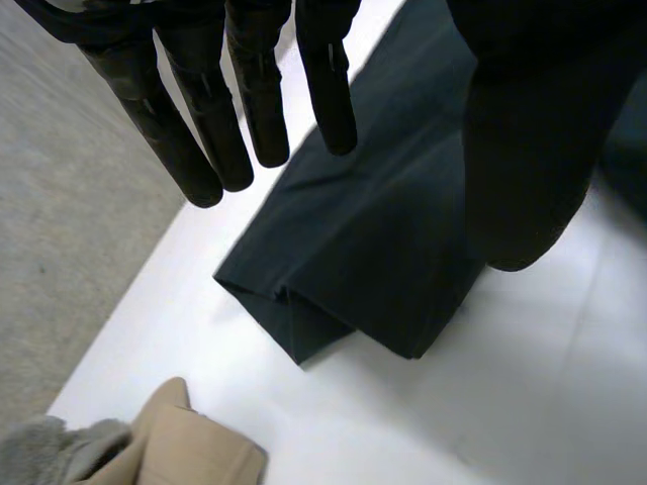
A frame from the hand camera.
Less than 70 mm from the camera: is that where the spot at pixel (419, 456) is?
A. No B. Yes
A.
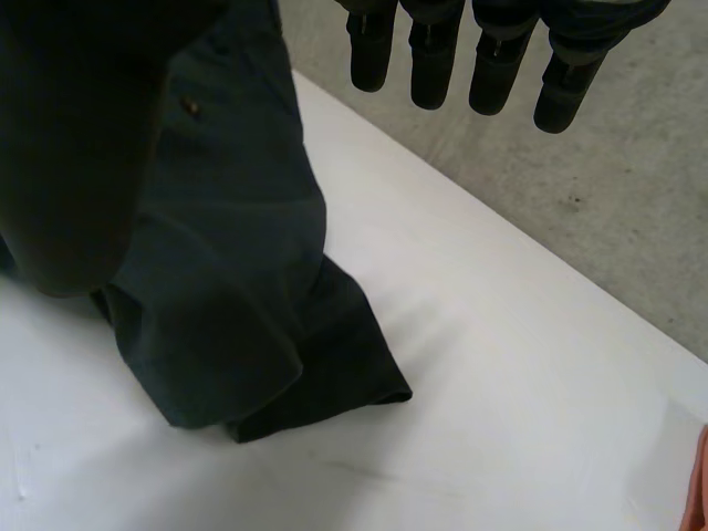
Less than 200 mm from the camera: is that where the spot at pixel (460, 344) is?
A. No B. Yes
A.
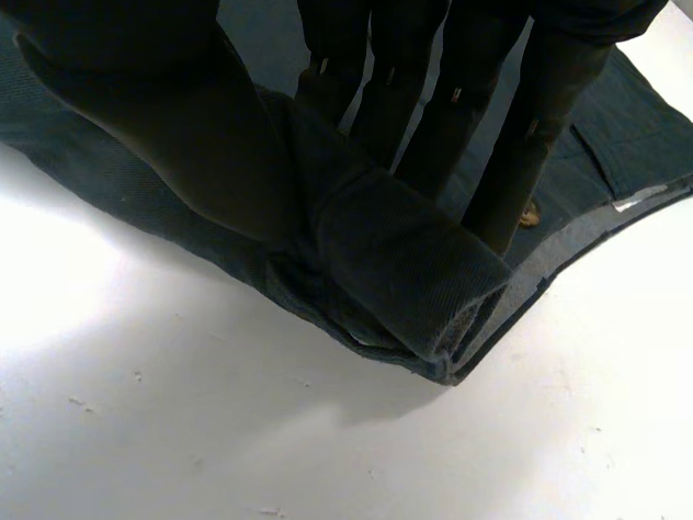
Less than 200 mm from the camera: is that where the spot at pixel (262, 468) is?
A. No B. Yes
B.
